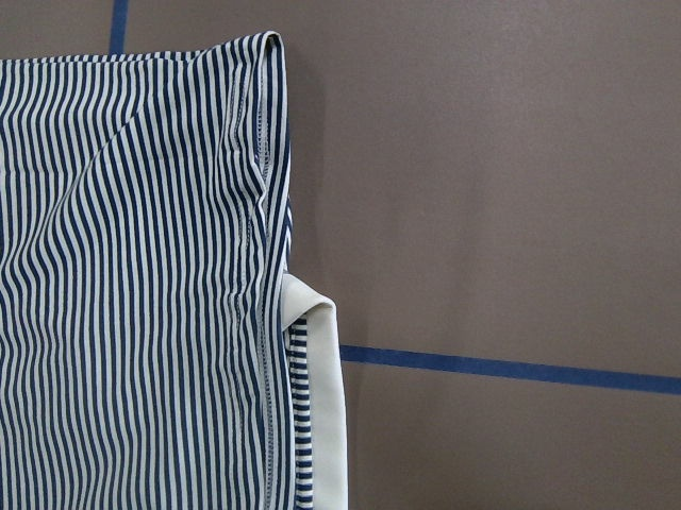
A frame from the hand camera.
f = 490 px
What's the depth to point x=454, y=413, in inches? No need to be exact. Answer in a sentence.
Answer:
In this image, the depth of point x=454, y=413 is roughly 12 in.
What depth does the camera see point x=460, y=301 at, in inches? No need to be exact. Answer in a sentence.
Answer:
The z-distance from the camera to point x=460, y=301 is 12 in.
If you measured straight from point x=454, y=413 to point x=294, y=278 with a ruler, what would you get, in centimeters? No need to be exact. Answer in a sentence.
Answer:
Point x=454, y=413 and point x=294, y=278 sit about 12 cm from each other.
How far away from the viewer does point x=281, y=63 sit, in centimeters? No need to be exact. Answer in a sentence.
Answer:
Point x=281, y=63 lies at roughly 29 cm from the camera.
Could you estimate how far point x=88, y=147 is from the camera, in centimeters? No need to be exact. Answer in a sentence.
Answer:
The depth of point x=88, y=147 is 31 cm.
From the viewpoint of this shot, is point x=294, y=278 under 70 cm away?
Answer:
yes
